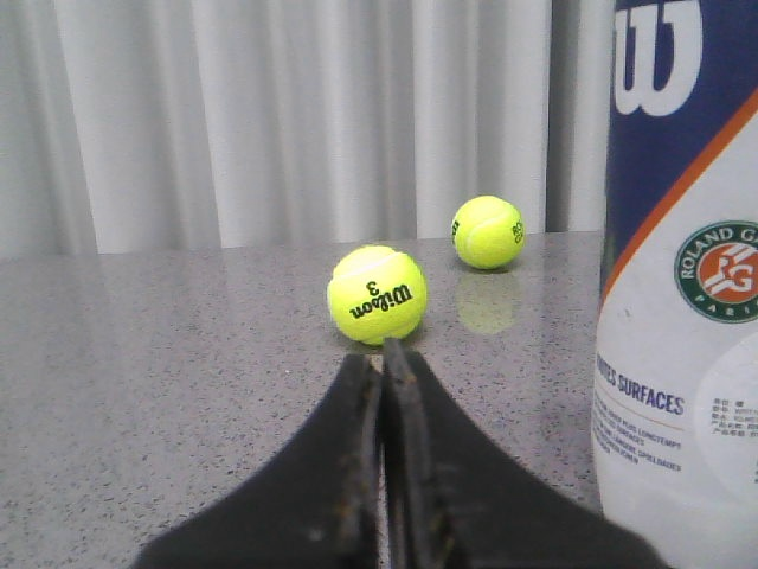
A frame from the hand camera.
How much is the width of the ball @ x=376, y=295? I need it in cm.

Looks like 6.6 cm.

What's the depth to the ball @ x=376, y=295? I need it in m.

It's roughly 0.367 m from the lens.

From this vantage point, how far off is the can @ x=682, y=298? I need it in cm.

Close to 17.5 cm.

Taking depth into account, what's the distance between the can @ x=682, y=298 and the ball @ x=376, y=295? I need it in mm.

Roughly 214 mm.

